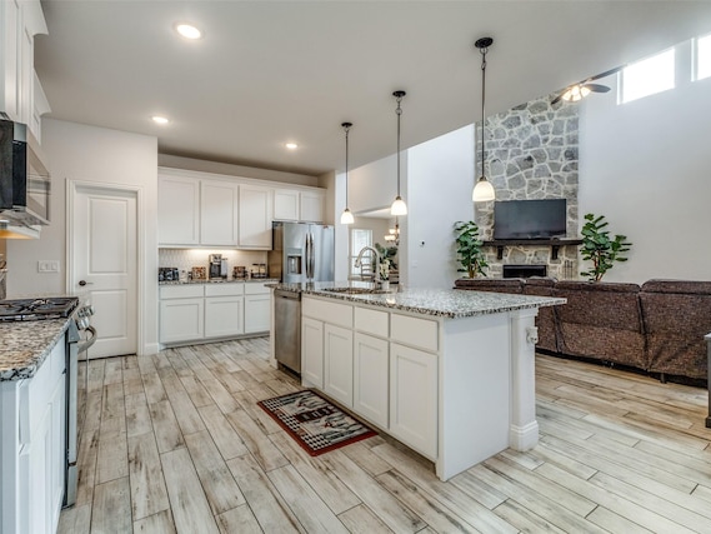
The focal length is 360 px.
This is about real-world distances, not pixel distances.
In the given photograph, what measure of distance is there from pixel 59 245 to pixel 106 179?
34.3 inches

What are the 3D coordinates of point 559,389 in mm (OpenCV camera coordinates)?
(1786, 1075, 3186)

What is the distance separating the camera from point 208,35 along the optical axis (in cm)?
243

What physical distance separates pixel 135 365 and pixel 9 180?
300 cm

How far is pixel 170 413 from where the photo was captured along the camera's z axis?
274 centimetres

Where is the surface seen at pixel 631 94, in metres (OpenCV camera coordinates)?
(5.08, -3.17, 6.68)

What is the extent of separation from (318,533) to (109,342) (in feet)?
12.5

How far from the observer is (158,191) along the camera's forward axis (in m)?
4.65

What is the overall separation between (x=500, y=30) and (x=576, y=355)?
10.8 ft

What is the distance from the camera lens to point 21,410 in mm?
951

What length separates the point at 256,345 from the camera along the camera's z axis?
15.8 feet

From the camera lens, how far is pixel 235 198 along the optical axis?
526cm

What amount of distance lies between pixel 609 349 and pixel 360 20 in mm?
3703

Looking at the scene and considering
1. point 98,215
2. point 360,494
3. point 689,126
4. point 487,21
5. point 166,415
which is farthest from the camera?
point 689,126

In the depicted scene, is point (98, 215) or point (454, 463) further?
point (98, 215)

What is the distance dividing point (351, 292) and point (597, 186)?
6325 millimetres

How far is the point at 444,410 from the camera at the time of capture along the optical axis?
1.90 meters

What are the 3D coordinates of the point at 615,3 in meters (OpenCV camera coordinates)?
(1.49, -1.51, 2.08)

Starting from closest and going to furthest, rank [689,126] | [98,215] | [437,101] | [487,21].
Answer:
[487,21] → [437,101] → [98,215] → [689,126]

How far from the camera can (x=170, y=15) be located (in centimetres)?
223

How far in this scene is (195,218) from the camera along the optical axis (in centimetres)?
497

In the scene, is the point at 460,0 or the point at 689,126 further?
the point at 689,126

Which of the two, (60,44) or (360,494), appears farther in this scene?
(60,44)
